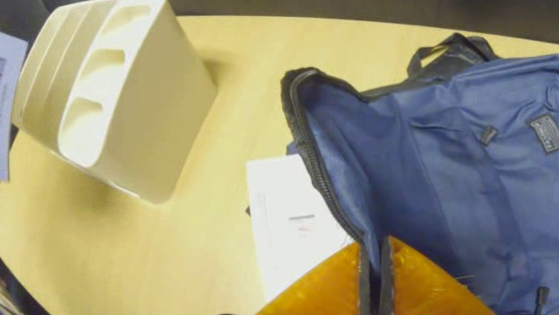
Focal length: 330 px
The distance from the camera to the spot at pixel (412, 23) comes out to 48.0 cm.
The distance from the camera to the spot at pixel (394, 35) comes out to 48.4 cm.
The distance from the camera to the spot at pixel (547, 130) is 23.1 cm.
